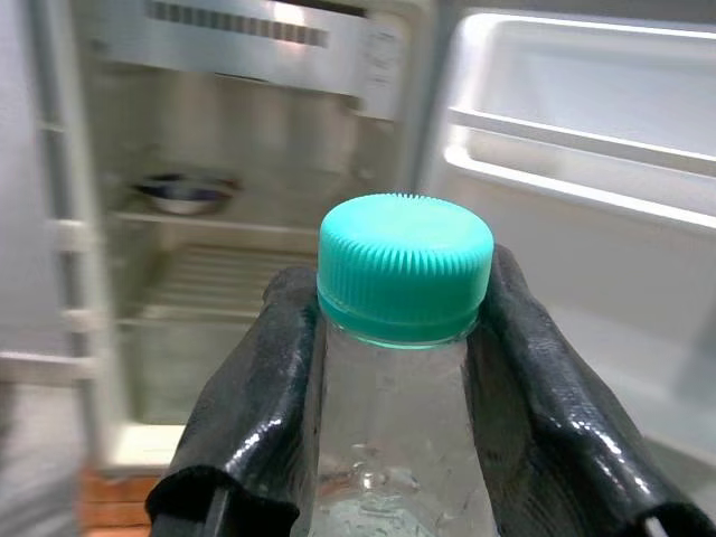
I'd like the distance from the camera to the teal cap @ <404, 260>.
roughly 2.6 in
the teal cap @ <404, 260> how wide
roughly 1.1 in
